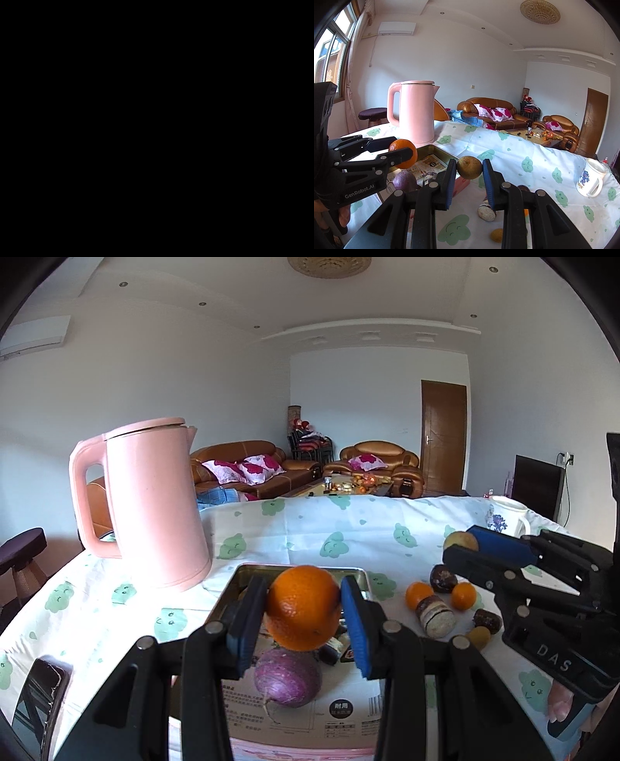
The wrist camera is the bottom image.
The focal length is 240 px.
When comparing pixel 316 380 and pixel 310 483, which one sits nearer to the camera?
pixel 310 483

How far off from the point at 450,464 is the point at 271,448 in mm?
3181

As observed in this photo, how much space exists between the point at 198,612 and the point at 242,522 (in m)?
0.204

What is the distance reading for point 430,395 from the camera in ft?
10.992

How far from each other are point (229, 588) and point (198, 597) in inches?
3.17

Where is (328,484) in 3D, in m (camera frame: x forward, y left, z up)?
(2.060, -0.221, 0.332)

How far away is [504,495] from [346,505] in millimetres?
2338

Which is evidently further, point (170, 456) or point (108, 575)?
point (108, 575)

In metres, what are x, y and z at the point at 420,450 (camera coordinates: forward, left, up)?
(3.767, -2.100, 1.289)

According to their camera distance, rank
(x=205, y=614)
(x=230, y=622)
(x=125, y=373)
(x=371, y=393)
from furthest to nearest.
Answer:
(x=371, y=393), (x=125, y=373), (x=205, y=614), (x=230, y=622)

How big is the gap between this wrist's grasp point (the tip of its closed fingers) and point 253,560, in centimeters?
25.2

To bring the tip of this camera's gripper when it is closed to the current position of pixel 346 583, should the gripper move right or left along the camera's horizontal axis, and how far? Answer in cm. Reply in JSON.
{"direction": "right", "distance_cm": 2.1}

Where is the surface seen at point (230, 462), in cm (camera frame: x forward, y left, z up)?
(280.6, 90.2, 75.4)

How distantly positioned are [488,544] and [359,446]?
13.210 feet

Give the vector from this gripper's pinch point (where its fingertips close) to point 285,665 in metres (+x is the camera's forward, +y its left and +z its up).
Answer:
(0.010, 0.012, -0.064)

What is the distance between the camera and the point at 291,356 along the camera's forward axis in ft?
13.383

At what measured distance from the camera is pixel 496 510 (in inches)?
14.31

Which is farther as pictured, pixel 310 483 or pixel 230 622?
pixel 310 483

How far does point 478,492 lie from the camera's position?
9.842ft

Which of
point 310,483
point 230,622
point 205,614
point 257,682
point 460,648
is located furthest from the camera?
point 310,483

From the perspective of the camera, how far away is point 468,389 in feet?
9.807

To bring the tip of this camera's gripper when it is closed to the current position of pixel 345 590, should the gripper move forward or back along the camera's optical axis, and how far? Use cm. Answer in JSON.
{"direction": "back", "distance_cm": 2.2}

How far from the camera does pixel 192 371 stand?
2.292 m

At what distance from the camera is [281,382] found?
4.038 meters

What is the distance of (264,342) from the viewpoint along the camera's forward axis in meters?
3.319

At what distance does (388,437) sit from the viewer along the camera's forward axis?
12.843 feet

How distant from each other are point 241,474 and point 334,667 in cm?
254.2
